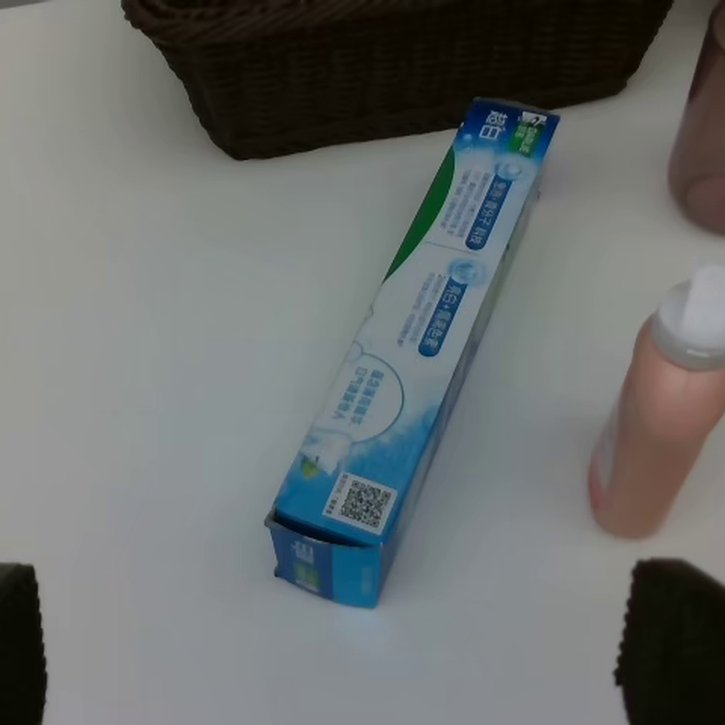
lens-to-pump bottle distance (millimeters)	300
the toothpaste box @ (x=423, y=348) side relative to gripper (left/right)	right
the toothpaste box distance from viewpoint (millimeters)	351
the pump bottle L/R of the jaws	right
